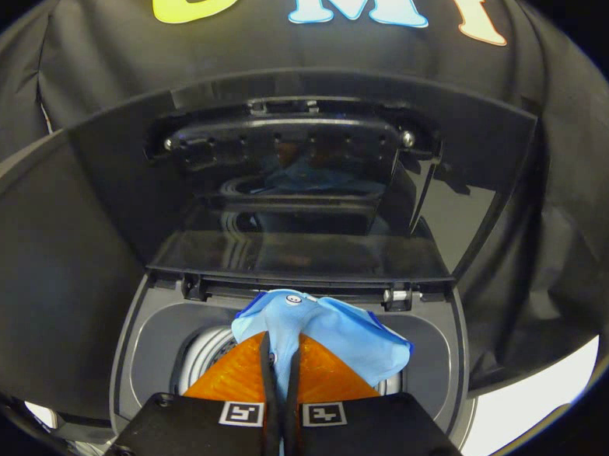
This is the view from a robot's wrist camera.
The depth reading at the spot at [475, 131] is 5 in.
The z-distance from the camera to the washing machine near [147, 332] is 9 in.
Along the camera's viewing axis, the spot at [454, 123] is 5 in out.
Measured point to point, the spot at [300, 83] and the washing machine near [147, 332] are 12 in apart.
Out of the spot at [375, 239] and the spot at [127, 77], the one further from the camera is the spot at [127, 77].
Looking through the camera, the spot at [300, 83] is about 5 in away.
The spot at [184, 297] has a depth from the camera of 10 in.
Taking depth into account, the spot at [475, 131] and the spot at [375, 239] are 5 in apart.
